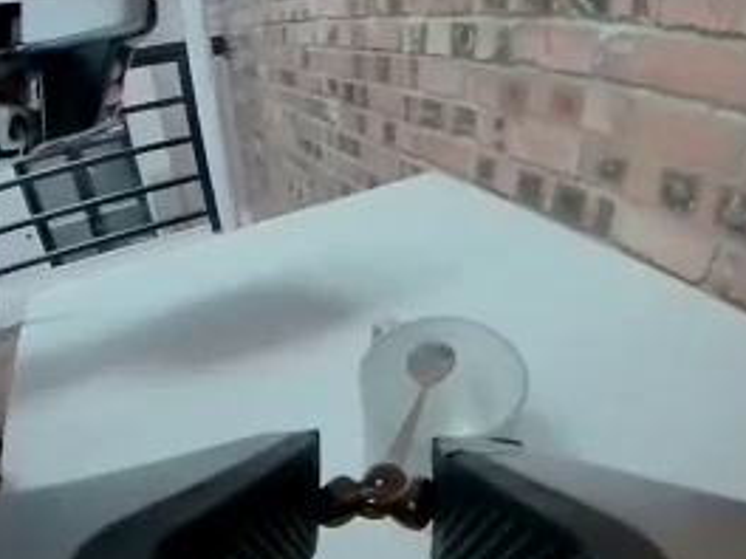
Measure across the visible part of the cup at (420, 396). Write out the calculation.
Real span: about 7.7 cm
Edge pixels: (360, 396), (527, 396)
Span in pixels = 527 - 360 = 167 px
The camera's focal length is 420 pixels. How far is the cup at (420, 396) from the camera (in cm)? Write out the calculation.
Distance from the camera = focal length * real span / span in pixels = 420 * 7.7 / 167 = 19.4 cm
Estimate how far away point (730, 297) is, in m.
0.345
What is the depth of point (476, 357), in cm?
20.5
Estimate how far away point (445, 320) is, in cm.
23.2
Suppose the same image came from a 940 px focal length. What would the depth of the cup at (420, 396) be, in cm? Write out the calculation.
Distance from the camera = focal length * real span / span in pixels = 940 * 7.7 / 167 = 43.3 cm
